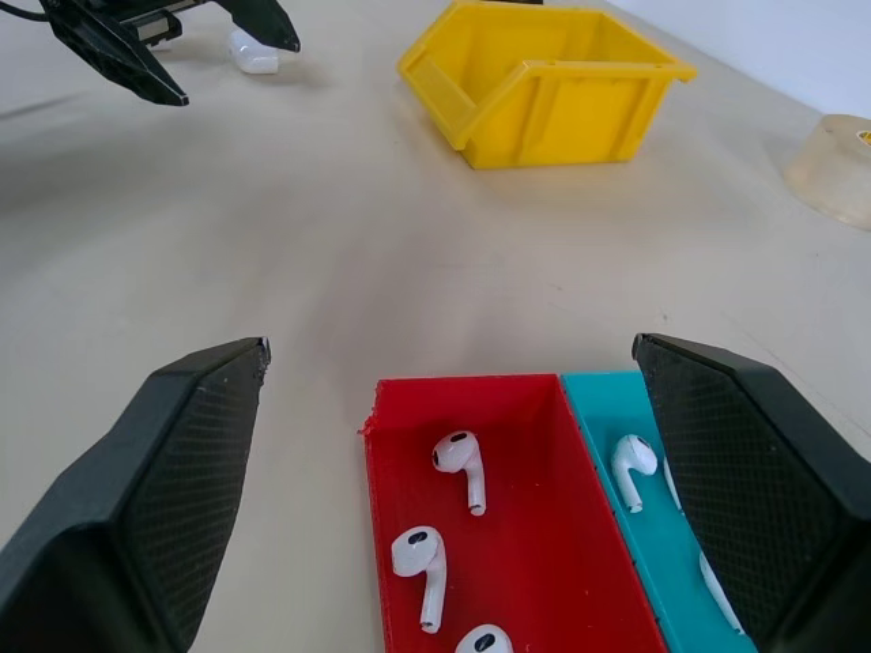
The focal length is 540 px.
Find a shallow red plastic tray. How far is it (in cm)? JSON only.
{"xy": [539, 567], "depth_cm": 19.9}
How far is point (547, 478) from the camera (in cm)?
22.1
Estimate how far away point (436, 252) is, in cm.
32.9
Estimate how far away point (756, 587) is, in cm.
6.7
